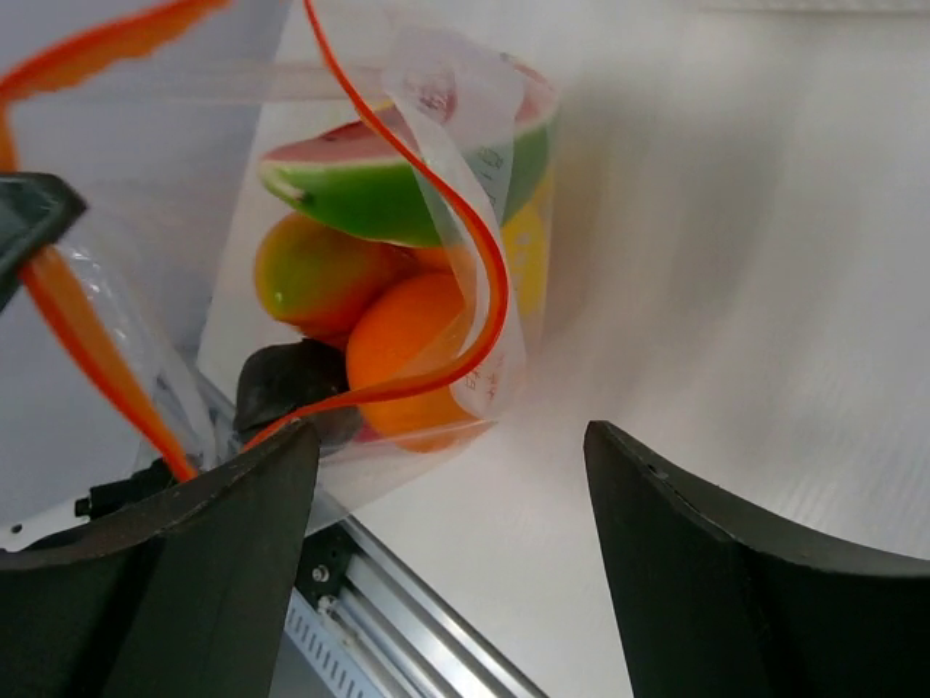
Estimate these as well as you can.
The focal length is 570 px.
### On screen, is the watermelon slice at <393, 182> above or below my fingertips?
above

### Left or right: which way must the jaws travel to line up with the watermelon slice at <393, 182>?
left

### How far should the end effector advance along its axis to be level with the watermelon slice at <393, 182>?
about 8 centimetres

